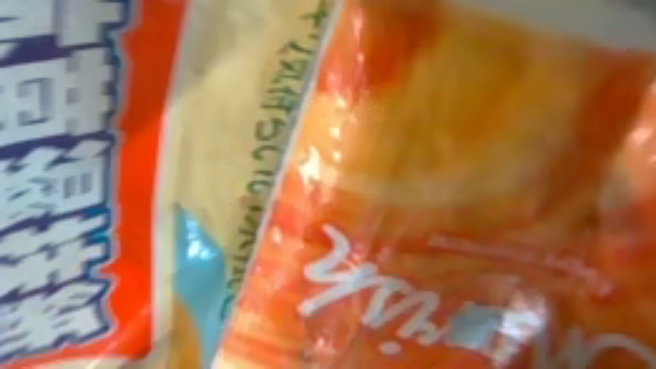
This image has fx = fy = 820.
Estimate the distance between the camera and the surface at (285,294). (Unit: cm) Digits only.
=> 9.4
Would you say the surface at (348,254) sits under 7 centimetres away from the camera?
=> nope
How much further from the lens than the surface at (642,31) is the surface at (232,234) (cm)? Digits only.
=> 6.2
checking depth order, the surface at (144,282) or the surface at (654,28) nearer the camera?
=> surface at (654,28)
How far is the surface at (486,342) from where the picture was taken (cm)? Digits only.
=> 9.2
